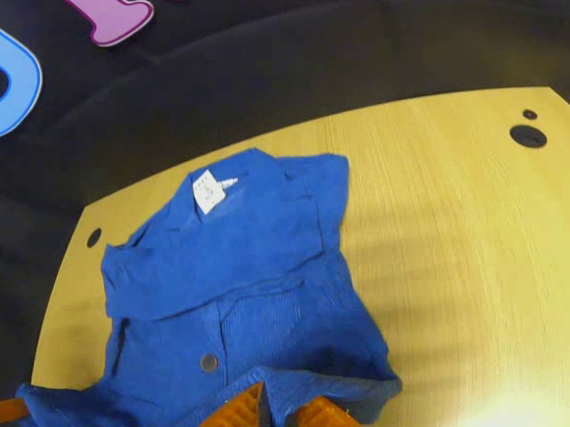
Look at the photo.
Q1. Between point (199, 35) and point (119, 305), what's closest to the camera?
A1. point (199, 35)

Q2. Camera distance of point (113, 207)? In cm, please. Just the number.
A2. 68.7

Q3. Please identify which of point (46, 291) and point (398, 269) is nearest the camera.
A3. point (398, 269)

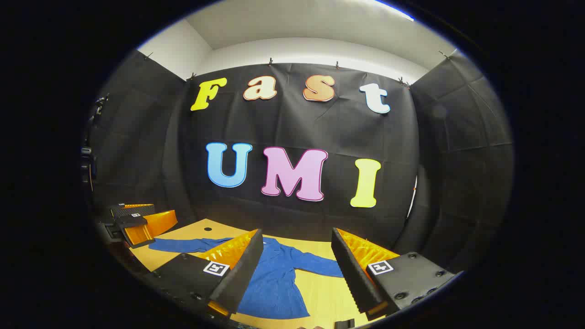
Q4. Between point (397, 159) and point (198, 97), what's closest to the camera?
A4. point (397, 159)

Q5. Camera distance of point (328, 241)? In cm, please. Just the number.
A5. 79.9

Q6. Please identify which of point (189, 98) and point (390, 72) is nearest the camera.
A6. point (390, 72)

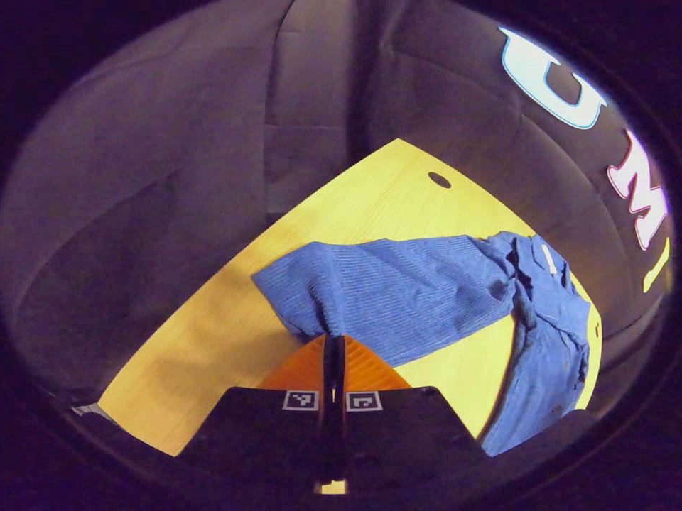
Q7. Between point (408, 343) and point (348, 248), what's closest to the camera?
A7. point (408, 343)

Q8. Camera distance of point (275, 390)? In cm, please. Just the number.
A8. 7.3

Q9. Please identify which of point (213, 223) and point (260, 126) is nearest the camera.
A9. point (260, 126)

